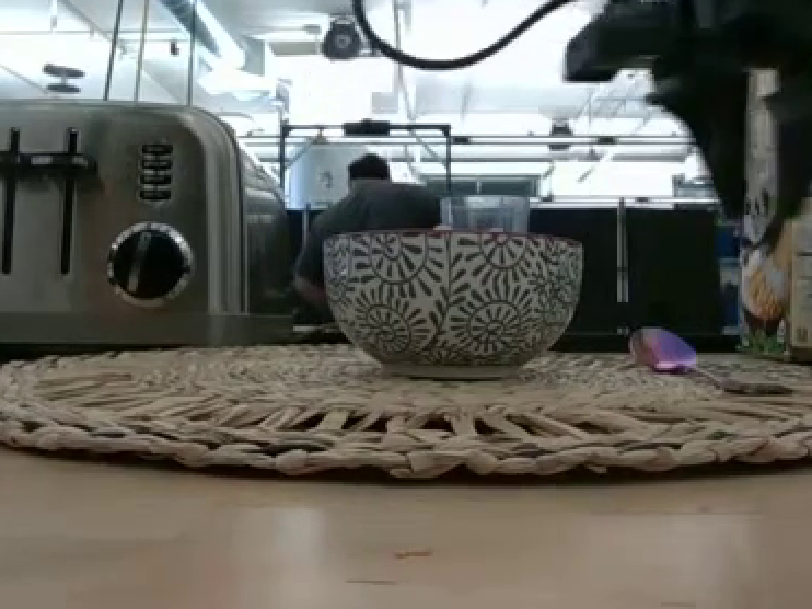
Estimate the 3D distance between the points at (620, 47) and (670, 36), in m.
0.023
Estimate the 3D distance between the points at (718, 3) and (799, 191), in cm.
9.7
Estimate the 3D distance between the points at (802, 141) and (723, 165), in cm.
4.4
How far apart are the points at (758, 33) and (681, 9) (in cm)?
4.1
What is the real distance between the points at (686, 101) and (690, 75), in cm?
3.9
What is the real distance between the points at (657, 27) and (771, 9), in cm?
5.5
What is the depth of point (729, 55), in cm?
34.4
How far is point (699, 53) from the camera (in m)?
0.325
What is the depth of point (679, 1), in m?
0.368
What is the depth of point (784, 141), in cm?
35.6
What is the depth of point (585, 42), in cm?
31.6
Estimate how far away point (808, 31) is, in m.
0.337
